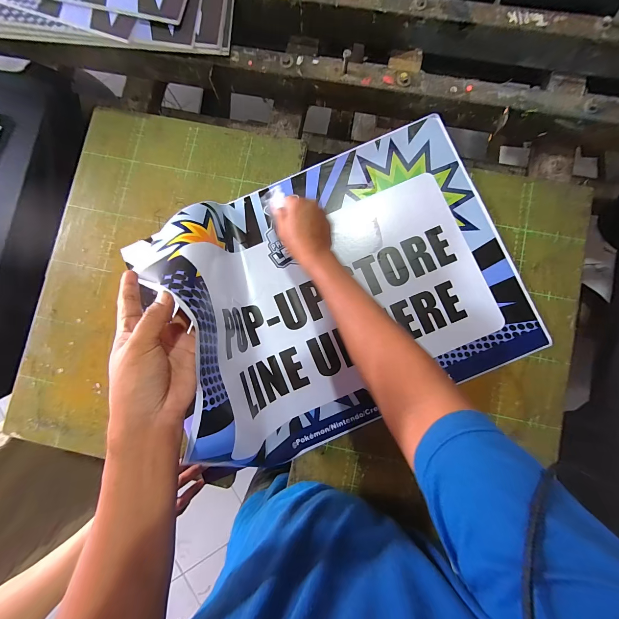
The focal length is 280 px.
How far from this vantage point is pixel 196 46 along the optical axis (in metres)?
0.422

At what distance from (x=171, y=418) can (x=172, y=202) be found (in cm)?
39.4

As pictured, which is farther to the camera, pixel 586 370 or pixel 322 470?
pixel 586 370

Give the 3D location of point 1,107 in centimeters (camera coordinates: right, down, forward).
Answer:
(-54.2, -35.7, 48.9)

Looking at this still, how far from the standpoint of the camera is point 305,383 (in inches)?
17.67

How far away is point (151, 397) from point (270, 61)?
0.538m

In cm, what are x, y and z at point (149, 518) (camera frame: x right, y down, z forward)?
(-13.7, 17.9, 23.8)

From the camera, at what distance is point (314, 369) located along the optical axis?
0.451 metres

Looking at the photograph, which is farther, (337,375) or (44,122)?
(44,122)

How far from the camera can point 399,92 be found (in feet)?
1.476

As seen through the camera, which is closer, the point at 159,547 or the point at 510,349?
the point at 159,547

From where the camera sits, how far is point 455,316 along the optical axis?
1.468 ft

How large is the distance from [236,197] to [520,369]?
55.0cm

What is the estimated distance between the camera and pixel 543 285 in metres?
0.451

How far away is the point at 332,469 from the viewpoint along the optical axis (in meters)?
0.438

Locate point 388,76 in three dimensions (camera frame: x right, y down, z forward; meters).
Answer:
(0.127, -0.377, 0.449)

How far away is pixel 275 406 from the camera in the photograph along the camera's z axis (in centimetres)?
43.4

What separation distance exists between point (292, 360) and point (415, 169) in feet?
1.249

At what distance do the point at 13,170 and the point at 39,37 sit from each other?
0.219m

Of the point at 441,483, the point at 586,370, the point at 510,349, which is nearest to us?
the point at 441,483

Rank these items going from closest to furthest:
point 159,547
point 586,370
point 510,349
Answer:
point 159,547 < point 510,349 < point 586,370

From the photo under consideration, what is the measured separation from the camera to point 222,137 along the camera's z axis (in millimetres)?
493

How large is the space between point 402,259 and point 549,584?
1.265 ft
